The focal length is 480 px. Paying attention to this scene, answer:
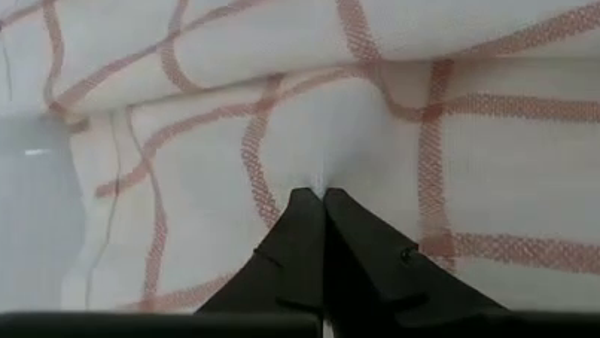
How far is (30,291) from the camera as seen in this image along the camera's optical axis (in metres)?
0.22

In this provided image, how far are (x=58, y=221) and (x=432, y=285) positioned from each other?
203 mm

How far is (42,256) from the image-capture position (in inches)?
8.75

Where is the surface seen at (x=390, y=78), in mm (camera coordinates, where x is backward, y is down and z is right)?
(-127, -24, 24)

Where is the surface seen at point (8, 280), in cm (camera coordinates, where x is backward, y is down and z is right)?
(-22.8, 5.4, -14.1)

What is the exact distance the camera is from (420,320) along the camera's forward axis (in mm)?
57

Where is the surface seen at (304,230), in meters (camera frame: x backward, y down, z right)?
(-0.084, 0.010, 0.001)

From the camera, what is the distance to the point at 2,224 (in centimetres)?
23.2

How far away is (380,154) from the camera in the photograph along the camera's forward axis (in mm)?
127

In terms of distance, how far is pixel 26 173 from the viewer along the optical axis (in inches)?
9.05

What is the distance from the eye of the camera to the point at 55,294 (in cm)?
21.8

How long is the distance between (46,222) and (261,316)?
0.22 m

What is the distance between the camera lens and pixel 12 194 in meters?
0.23

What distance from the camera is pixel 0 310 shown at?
22.8cm
